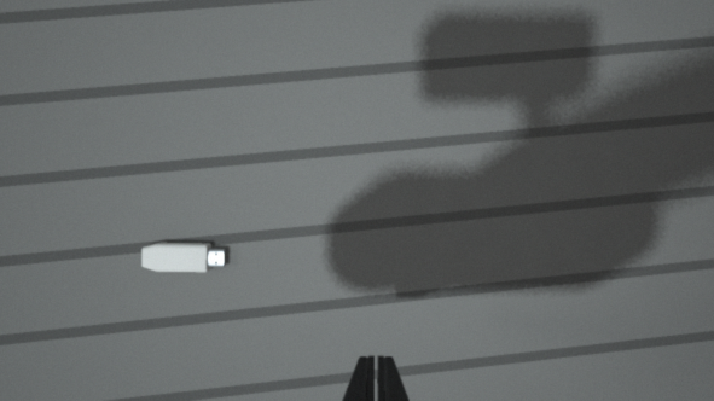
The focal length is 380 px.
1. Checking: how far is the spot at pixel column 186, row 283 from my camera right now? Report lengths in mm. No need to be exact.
171
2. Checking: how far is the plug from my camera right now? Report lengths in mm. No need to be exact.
164
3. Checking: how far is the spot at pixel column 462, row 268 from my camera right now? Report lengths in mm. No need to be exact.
176
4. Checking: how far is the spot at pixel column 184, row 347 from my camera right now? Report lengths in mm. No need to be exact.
172
